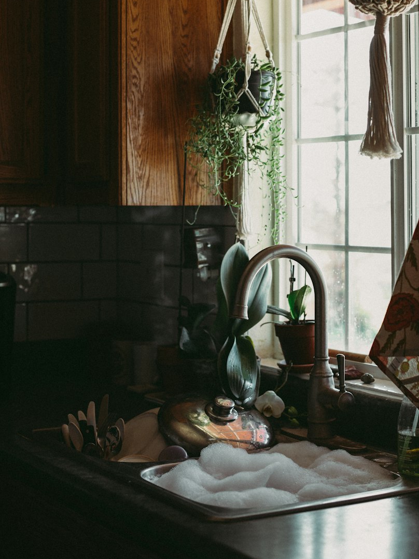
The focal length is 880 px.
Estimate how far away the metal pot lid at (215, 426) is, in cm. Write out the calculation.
Edges: (159, 428), (267, 420)
True size parallel to the image plane ≈ 24.6 cm
Apparent size = √((267 − 159)² + (428 − 420)²) = 108 px
Depth = focal length × true size ÷ apparent size = 880 × 24.6 ÷ 108 = 200.4 cm
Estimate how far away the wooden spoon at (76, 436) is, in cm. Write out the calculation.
Edges: (72, 422), (79, 451)
True size parallel to the image plane ≈ 6.8 cm
Apparent size = √((79 − 72)² + (451 − 422)²) = 30 px
Depth = focal length × true size ÷ apparent size = 880 × 6.8 ÷ 30 = 199.5 cm
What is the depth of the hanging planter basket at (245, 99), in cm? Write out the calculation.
Edges: (211, 87), (274, 87)
True size parallel to the image plane ≈ 16.9 cm
Apparent size = 274 − 211 = 63 px
Depth = focal length × true size ÷ apparent size = 880 × 16.9 ÷ 63 = 236.1 cm
